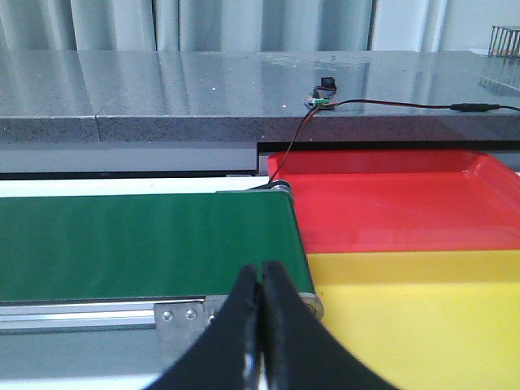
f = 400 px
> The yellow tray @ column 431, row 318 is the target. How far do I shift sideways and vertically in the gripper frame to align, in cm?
14.3 cm to the right, then 15.6 cm down.
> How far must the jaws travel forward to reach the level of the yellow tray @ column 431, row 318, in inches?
7.3 in.
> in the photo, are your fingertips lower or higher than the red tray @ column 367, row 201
Lower.
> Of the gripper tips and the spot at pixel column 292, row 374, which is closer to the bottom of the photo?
The spot at pixel column 292, row 374.
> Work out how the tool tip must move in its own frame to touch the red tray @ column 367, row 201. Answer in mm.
141 mm to the right, then 136 mm down, then 396 mm forward.
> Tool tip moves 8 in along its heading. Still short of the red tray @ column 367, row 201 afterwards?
Yes.
